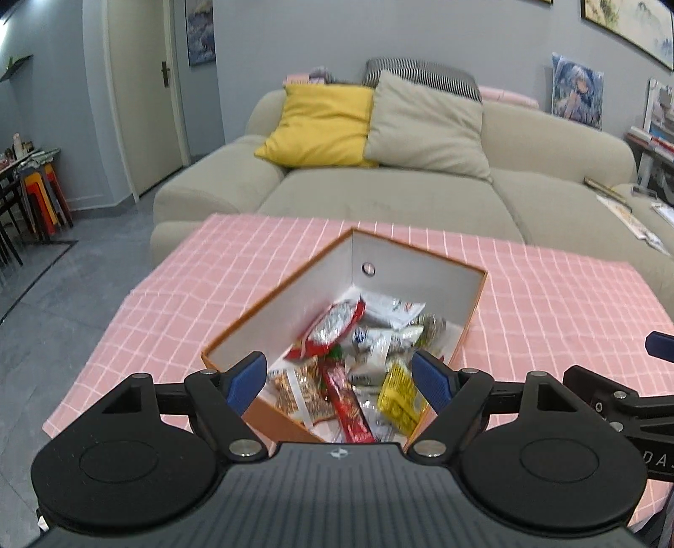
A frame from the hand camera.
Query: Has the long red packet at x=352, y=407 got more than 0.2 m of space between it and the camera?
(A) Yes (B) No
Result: (A)
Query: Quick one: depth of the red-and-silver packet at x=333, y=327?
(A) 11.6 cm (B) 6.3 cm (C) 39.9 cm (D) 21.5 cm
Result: (C)
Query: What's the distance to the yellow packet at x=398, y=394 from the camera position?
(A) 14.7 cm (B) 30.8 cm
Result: (B)
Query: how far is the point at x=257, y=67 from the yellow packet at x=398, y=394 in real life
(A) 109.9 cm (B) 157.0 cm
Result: (B)
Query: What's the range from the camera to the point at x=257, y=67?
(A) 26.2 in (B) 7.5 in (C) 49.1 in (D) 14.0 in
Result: (C)
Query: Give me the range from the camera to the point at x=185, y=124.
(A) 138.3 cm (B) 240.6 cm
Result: (B)
